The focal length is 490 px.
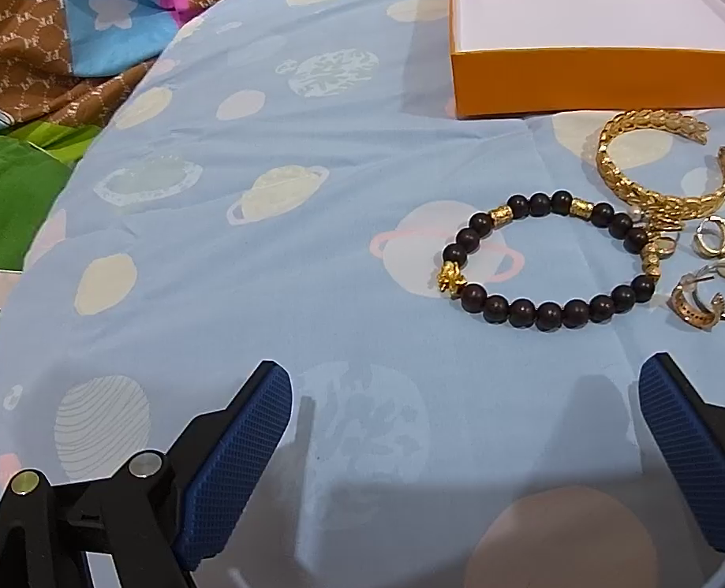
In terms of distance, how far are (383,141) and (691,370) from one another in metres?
0.156

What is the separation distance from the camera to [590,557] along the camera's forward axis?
0.099m

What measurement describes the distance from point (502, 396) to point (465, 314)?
30 mm

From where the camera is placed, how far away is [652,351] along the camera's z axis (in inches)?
4.89

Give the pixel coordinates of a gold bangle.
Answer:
(659, 176)

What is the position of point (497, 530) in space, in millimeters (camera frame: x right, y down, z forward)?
(31, 62, 110)

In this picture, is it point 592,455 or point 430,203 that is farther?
point 430,203

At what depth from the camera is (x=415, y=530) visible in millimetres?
116

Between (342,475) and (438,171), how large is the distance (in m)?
0.122

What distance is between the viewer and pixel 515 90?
18.7 cm

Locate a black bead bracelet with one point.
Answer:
[544, 261]

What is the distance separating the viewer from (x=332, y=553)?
0.118 meters

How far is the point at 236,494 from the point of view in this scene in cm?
9.3

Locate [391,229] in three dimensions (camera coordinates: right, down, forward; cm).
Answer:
(1.1, -2.3, 17.6)

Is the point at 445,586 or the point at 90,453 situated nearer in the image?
the point at 445,586

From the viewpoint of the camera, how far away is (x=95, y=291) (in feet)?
0.642

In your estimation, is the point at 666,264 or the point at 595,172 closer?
the point at 666,264

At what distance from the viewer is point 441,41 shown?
254mm

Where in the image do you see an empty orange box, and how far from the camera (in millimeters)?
(643, 80), 169 millimeters

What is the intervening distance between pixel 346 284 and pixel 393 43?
175 millimetres
